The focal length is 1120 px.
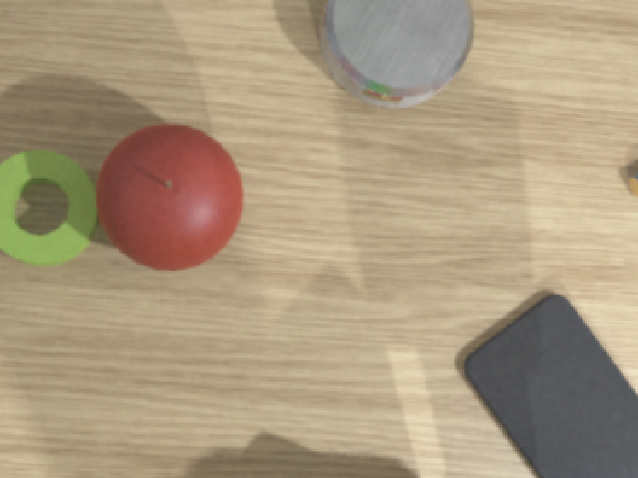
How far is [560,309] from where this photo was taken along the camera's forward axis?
651mm

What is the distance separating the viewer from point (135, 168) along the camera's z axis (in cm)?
57.0

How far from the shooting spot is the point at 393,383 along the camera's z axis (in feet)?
2.107

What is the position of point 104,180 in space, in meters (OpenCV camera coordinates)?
(-0.111, -0.030, 0.580)

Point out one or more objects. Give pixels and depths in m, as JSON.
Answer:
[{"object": "phone", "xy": [587, 434], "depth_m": 0.644}, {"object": "can", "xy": [396, 28], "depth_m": 0.630}]

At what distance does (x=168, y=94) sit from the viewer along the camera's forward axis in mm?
646

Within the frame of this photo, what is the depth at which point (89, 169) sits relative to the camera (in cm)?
63.6

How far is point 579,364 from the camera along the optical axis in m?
0.648

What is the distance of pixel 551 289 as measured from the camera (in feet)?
2.165

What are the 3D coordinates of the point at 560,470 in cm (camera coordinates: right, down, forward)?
(13.8, 13.2, 64.0)

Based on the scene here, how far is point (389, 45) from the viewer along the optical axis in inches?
24.76
